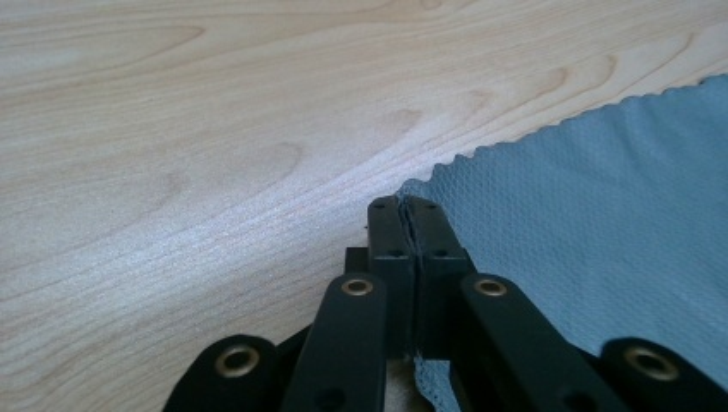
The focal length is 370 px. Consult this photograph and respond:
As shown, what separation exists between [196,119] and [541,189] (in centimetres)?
13.4

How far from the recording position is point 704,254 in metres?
0.15

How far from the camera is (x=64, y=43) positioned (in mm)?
135

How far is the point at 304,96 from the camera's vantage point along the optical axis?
0.14 meters

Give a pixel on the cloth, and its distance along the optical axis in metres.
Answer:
[601,232], 0.146 metres

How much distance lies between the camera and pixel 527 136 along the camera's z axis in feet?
0.52

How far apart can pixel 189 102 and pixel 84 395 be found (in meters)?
0.10

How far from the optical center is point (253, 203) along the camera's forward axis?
12.6 cm

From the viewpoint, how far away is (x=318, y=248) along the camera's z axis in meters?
0.12

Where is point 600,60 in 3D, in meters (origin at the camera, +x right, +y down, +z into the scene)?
(0.118, -0.073, 0.186)

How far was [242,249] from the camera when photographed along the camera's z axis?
11.9 cm

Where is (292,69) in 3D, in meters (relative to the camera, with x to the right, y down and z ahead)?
(-0.029, -0.055, 0.149)

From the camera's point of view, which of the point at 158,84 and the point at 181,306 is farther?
the point at 158,84

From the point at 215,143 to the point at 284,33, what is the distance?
0.193ft

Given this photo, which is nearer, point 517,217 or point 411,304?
point 411,304

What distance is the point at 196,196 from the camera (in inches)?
4.84

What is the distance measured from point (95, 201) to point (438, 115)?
12.6 centimetres

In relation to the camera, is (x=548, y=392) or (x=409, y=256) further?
(x=409, y=256)
